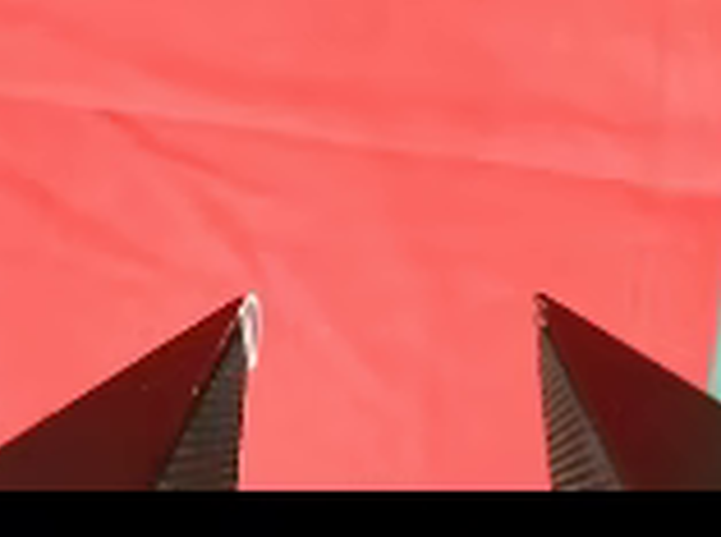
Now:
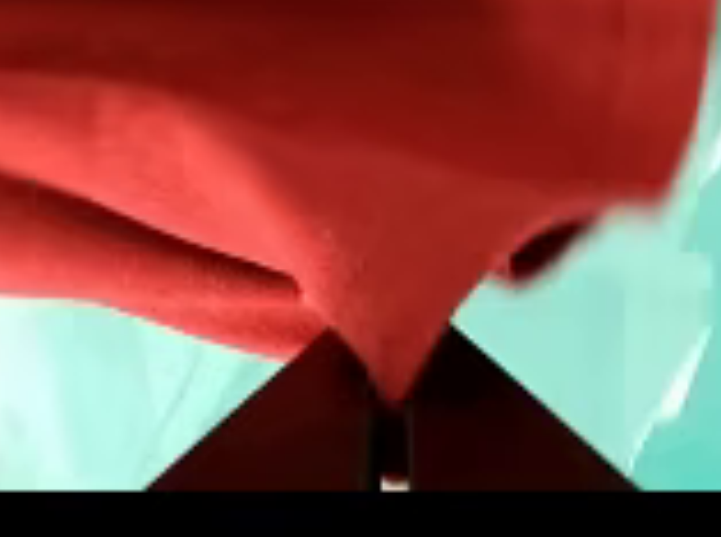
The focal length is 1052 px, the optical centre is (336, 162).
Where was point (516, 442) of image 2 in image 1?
on the gripper
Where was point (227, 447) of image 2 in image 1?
on the gripper
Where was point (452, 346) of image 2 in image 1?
on the gripper
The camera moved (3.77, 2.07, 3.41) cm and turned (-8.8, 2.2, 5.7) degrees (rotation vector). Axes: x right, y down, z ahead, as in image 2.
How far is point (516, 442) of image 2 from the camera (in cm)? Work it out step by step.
In image 1: it moves with the camera, so can't triangulate
Estimated depth ≈ 11.3 cm
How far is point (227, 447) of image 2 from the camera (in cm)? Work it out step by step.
In image 1: it moves with the camera, so can't triangulate
Estimated depth ≈ 11.3 cm
